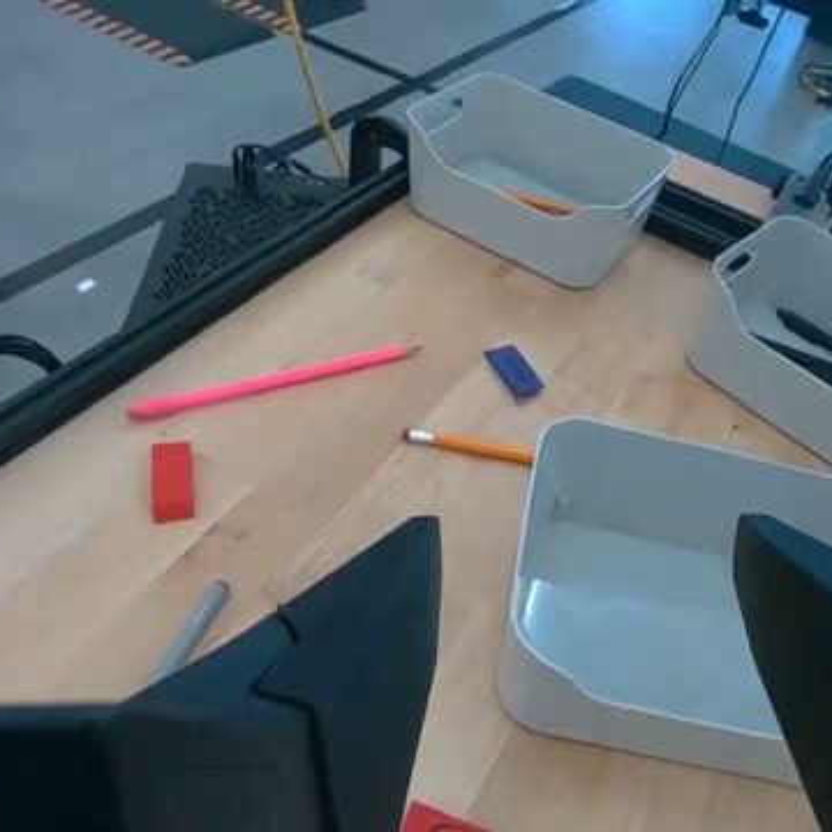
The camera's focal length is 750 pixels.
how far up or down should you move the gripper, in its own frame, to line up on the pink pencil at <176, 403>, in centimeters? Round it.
Go 8 centimeters down.

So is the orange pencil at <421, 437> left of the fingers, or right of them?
The answer is left.

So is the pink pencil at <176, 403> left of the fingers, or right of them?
The answer is left.

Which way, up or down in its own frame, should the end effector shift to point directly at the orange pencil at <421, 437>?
The gripper should go down.

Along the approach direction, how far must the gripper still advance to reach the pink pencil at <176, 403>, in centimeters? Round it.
32 centimeters.

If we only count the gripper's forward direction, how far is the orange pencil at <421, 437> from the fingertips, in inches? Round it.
Around 13 inches forward.

